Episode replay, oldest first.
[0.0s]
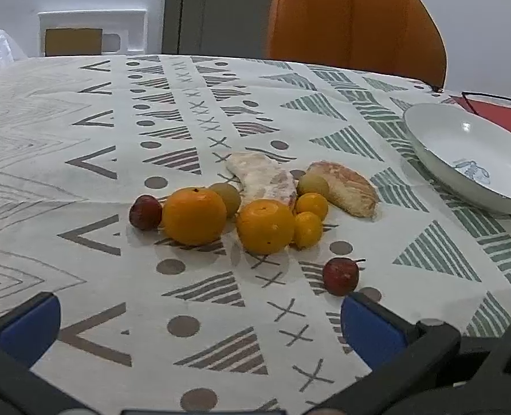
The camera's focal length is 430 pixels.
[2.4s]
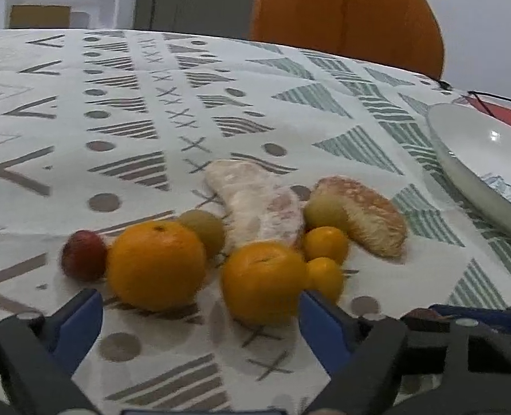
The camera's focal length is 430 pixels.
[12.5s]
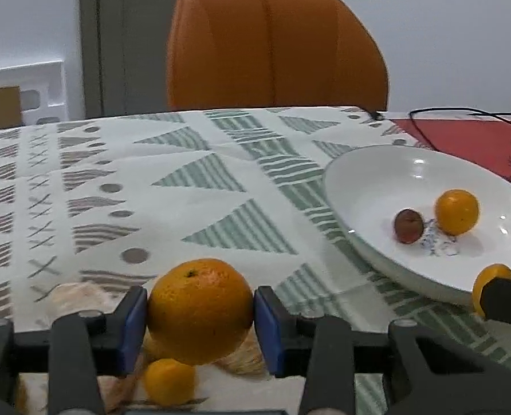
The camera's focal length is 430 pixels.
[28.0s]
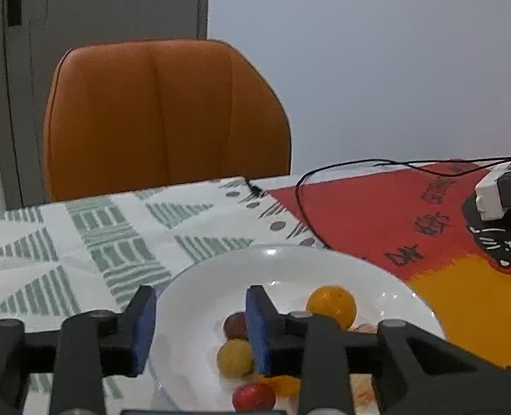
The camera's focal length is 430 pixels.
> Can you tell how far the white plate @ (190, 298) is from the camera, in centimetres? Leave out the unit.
30.1
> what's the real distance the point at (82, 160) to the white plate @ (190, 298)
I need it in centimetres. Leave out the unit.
41.0
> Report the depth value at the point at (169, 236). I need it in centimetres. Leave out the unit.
41.4
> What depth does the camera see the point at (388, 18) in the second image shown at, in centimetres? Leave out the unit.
81.8
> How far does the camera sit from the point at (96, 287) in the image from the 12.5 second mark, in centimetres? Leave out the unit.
23.1
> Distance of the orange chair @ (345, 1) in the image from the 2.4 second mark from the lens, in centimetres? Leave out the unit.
79.0
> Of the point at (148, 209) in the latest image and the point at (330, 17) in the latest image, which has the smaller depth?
point at (148, 209) in the latest image
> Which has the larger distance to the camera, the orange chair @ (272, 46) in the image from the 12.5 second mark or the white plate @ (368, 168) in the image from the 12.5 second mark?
orange chair
